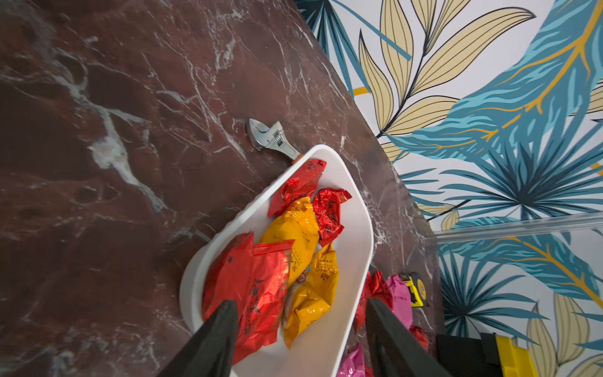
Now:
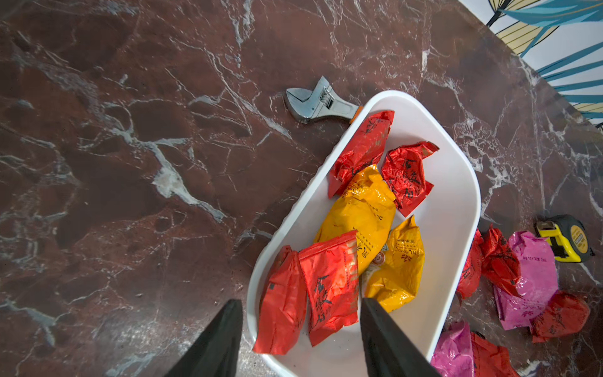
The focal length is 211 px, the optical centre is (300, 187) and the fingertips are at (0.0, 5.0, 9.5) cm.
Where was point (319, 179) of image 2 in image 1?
[266, 196]
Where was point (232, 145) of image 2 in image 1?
[191, 144]
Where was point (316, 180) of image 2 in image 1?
[263, 196]
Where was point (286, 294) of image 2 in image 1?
[239, 272]
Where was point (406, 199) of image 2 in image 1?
[325, 233]
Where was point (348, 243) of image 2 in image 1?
[285, 251]
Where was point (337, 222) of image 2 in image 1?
[276, 234]
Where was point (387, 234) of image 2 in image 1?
[311, 256]
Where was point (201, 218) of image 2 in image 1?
[137, 201]
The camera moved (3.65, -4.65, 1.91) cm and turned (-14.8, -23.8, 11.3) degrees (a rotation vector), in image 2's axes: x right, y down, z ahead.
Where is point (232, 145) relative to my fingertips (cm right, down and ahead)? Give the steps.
Match in image 1: (191, 144)
Lens distortion: small
Without the rotation = (191, 144) rotated by (14.8, 23.8, -11.3) degrees = (272, 105)
Shift in x = 272 - 232 = 40 px
Pixels from centre = 272 - 300 = -28 px
Depth = (focal length * move right - pixels from centre * move ahead) / shift = (211 * 3.65 - (-28) * 1.91) / 40 = (770.15 - (-53.48)) / 40 = 823.63 / 40 = 20.6 cm
Right of the camera: about -6.6 cm
Down from the camera: about -3.9 cm
Offset = (right, down, depth) - fingertips = (-6.6, -3.9, 20.6) - (0.0, 5.0, 9.5) = (-6.6, -8.9, 11.1) cm
Between the fingers? no
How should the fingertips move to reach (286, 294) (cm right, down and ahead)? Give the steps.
Match in image 1: (239, 272)
Lens distortion: small
Without the rotation = (239, 272) rotated by (14.8, 23.8, -11.3) degrees = (341, 213)
Shift in y = 213 - 294 = -81 px
Pixels from centre = 213 - 187 = 26 px
Depth = (focal length * move down - pixels from centre * move ahead) / shift = (211 * (-4.65) - 26 * 1.91) / (-81) = (-981.15 - 49.66) / (-81) = -1030.81 / (-81) = 12.7 cm
Right of the camera: about -0.9 cm
Down from the camera: about 6.0 cm
Offset = (right, down, depth) - fingertips = (-0.9, 6.0, 12.7) - (0.0, 5.0, 9.5) = (-0.9, 1.0, 3.2) cm
Between the fingers? no
